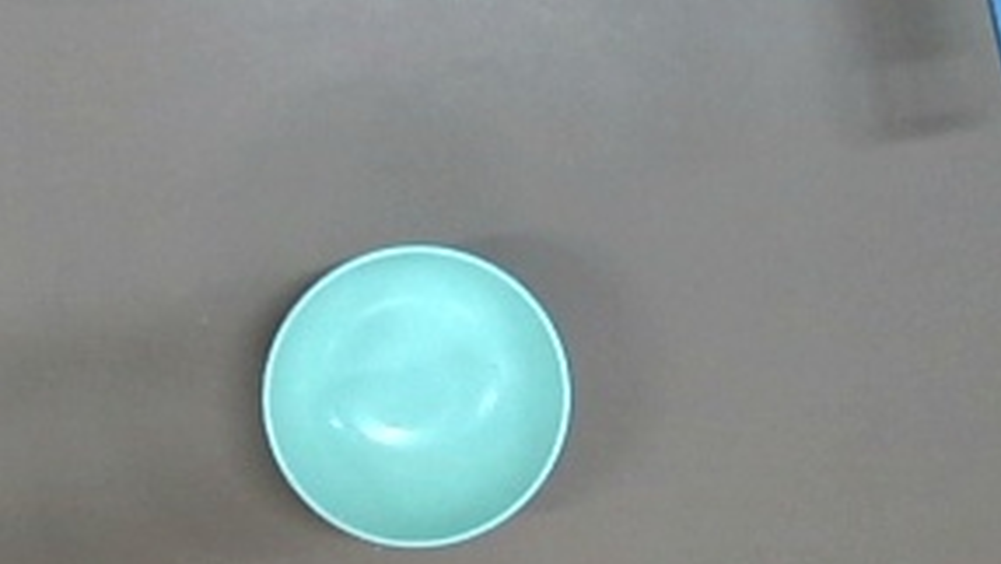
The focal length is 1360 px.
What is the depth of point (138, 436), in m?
0.648
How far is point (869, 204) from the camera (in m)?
0.631
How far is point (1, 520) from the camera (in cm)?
65.4
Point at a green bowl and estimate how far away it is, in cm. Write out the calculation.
Pixel: (418, 373)
Edge pixels: (264, 395), (568, 395)
Apparent size = 568 - 264 = 304 px
Physical size: about 13.7 cm
Distance = focal length * physical size / apparent size = 1360 * 13.7 / 304 = 61.3 cm
